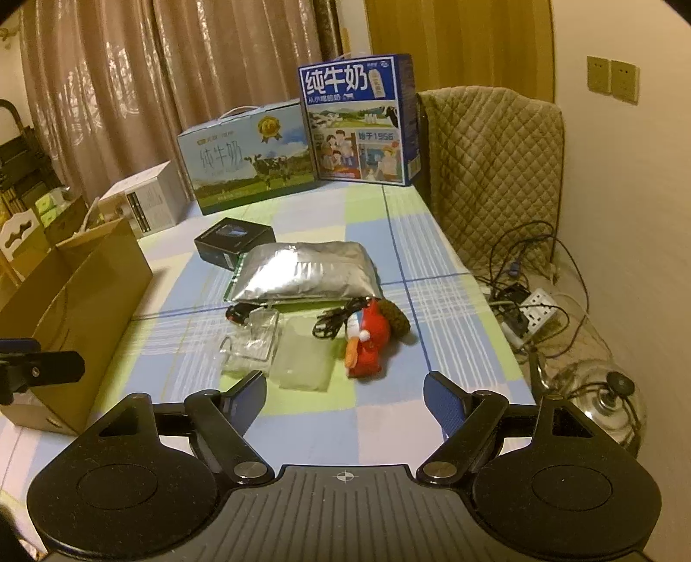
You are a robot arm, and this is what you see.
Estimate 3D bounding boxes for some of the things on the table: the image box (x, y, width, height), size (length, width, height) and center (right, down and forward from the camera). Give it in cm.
- red plush toy: [345, 299, 46, 78], [6.3, 4.2, 4.5], [2.4, 6.4, 31.6] cm
- clear plastic package: [218, 308, 61, 70], [7.8, 6.8, 2.1], [-11.5, 7.1, 35.7] cm

